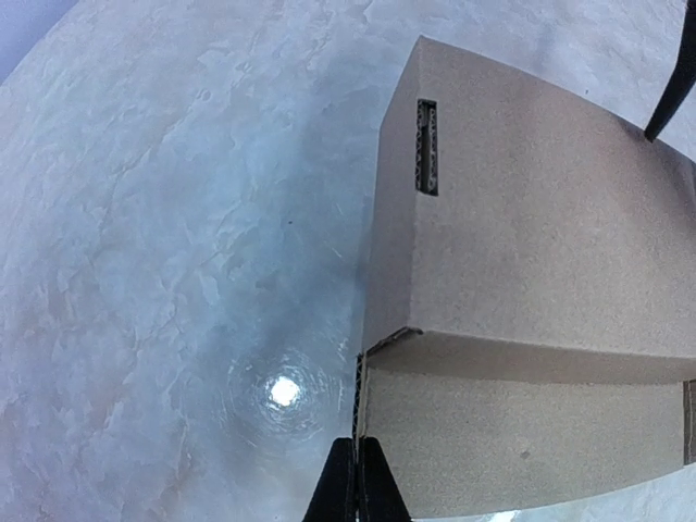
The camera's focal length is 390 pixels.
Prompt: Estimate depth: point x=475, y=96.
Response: 0.10 metres.

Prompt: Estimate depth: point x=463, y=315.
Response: 0.08 metres.

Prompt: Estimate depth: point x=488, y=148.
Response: 0.09 metres.

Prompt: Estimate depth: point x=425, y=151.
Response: 0.09 metres.

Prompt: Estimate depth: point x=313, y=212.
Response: 0.17 metres.

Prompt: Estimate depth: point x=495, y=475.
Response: 0.12 metres.

